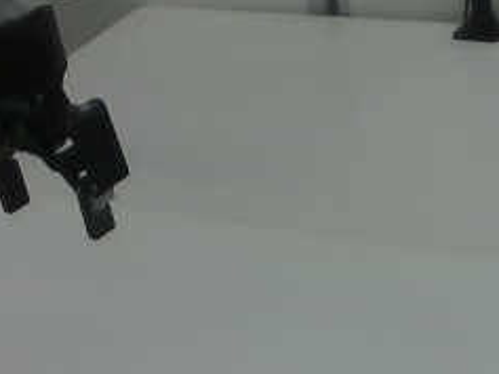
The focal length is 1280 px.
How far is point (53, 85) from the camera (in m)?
0.85
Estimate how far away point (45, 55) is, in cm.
84.1
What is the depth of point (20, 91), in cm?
84.0
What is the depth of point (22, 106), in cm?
86.6
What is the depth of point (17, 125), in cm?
86.6
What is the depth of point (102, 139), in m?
0.85
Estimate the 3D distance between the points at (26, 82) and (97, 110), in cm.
4.9
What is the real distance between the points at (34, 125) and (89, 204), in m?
0.07
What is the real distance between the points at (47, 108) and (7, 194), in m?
0.12
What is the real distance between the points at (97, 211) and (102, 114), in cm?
7.2
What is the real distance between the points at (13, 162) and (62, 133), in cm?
8.4
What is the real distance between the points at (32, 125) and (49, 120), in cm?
1.8
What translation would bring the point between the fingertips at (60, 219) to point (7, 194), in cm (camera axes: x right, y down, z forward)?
-4.1, -1.9, 1.2
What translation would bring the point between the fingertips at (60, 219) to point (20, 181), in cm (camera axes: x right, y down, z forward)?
-3.3, -2.9, 1.9
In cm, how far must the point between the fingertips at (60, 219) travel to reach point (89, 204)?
5.7
